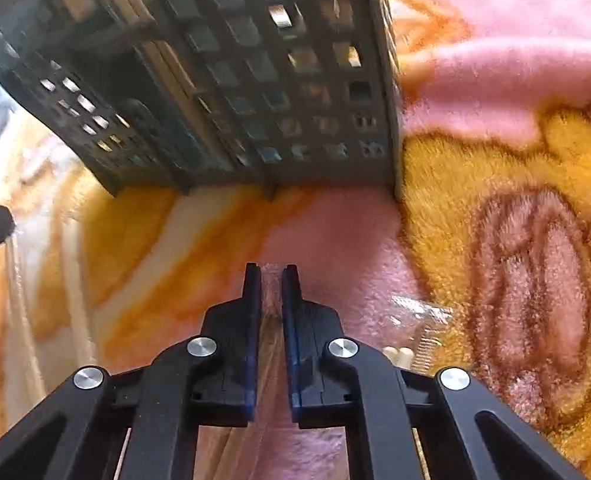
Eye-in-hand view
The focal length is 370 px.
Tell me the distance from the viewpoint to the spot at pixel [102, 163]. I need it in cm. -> The spot at pixel [102, 163] sits about 19 centimeters away.
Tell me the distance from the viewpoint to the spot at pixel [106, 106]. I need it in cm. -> The spot at pixel [106, 106] sits about 14 centimeters away.
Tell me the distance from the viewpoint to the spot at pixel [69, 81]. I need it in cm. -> The spot at pixel [69, 81] sits about 12 centimeters away.
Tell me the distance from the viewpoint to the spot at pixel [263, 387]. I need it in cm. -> The spot at pixel [263, 387] sits about 13 centimeters away.
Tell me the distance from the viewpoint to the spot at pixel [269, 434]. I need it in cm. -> The spot at pixel [269, 434] sits about 12 centimeters away.
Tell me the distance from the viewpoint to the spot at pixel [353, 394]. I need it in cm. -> The spot at pixel [353, 394] sits about 7 centimeters away.
